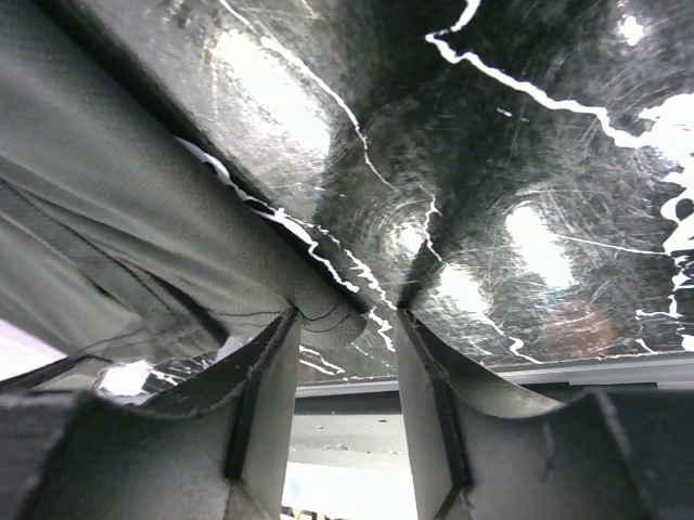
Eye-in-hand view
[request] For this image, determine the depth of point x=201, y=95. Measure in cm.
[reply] Roughly 9.7 centimetres.
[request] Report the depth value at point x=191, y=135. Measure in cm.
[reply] Roughly 10.8 centimetres.
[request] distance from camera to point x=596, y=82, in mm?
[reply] Roughly 73 millimetres.
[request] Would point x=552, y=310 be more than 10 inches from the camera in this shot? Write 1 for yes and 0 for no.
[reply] 0
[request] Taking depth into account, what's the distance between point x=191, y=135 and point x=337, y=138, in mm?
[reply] Roughly 39 millimetres.
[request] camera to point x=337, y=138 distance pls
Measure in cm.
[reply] Roughly 9.7 centimetres.
